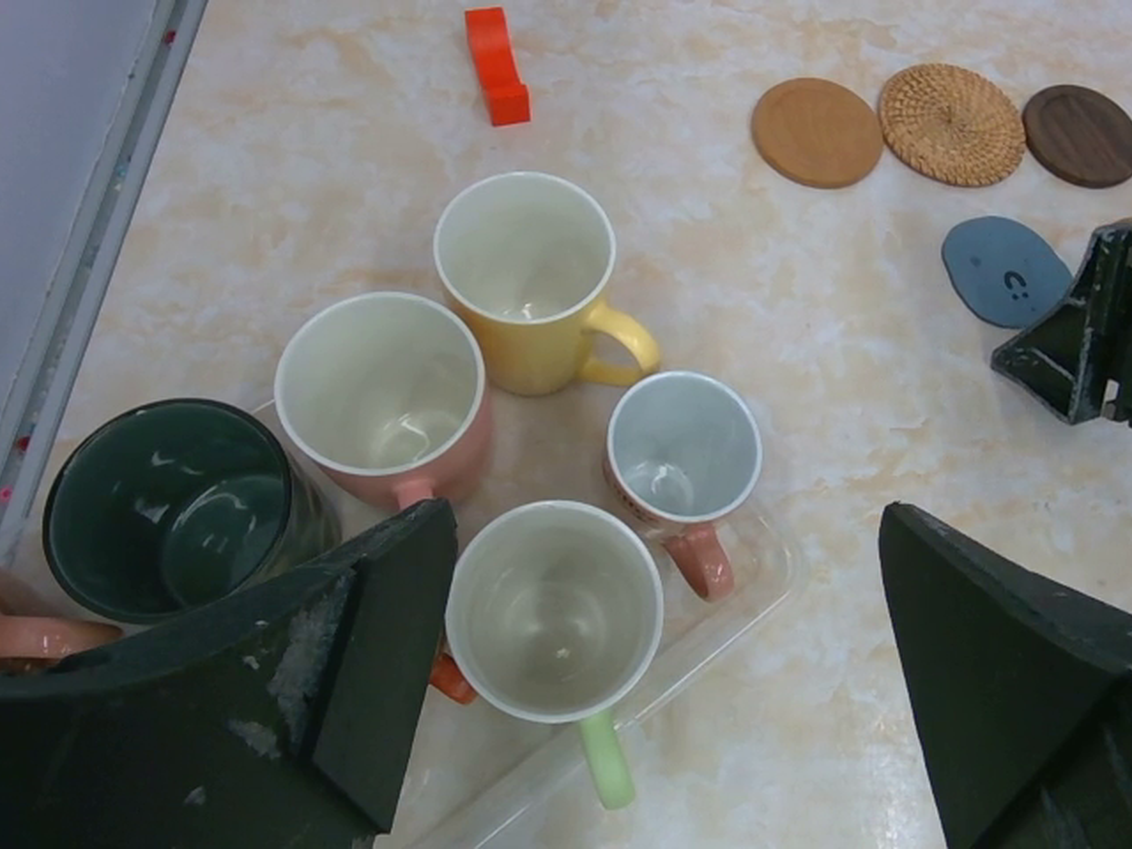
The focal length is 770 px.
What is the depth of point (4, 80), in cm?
42.3
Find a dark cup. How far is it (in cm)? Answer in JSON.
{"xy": [188, 513], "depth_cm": 36.1}
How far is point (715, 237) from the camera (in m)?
0.479
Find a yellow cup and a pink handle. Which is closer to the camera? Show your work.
Yellow cup: at (526, 246), depth ≈ 39.1 cm
Pink handle: at (697, 556), depth ≈ 33.3 cm
Depths: 33.3 < 39.1
Closer to the camera: pink handle
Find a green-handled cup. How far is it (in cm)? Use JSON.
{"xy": [558, 596], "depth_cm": 38.6}
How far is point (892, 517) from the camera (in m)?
0.142
